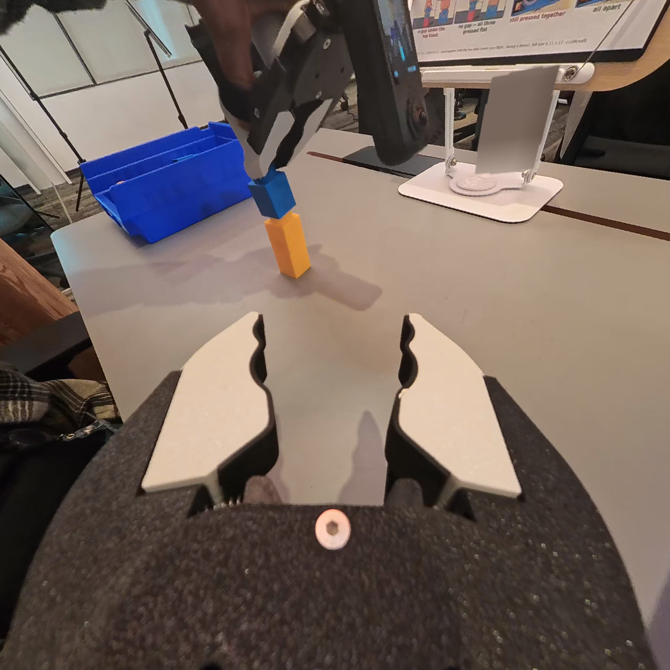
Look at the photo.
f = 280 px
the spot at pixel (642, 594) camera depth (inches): 6.1
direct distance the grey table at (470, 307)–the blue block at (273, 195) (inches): 9.7
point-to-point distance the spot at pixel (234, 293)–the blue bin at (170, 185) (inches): 10.0
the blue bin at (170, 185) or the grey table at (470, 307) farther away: blue bin
